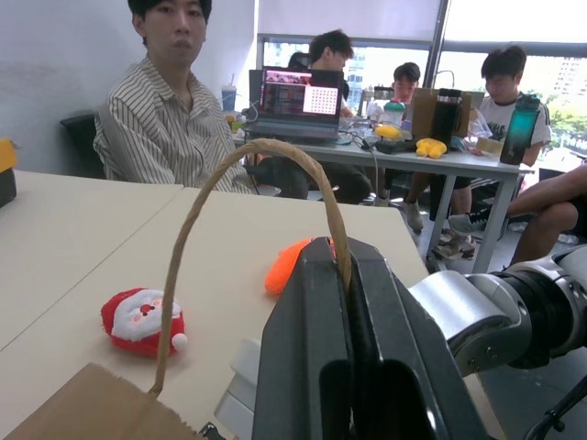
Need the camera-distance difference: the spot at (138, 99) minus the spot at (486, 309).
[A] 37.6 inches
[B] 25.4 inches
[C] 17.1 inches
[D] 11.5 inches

B

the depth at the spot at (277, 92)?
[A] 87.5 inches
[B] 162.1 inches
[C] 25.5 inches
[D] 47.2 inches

D

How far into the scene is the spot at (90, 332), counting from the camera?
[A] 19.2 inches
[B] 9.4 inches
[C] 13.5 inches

C

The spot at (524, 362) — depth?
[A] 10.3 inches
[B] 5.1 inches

A

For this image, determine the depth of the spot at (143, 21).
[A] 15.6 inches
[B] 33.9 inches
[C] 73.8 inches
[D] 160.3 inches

B

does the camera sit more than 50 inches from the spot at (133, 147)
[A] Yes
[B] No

B

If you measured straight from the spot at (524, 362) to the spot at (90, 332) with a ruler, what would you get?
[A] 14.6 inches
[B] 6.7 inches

A

